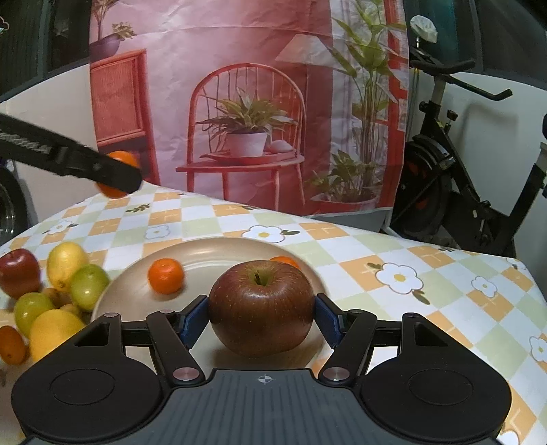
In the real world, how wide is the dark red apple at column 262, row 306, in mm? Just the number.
55
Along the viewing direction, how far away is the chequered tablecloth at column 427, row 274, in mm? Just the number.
251
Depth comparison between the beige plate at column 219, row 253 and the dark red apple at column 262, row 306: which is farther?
beige plate
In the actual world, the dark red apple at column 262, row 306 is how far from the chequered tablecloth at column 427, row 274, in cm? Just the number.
23.5
